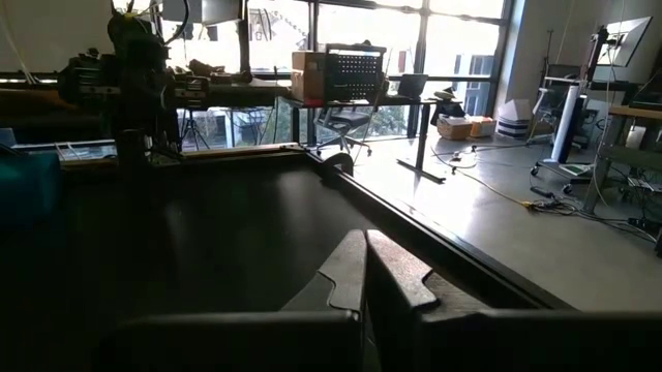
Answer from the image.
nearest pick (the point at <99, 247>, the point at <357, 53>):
The point at <99, 247>.
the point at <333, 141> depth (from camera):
3.78 m.
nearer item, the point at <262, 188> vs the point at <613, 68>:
The point at <262, 188>.
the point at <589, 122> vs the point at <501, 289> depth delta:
3.61 m.
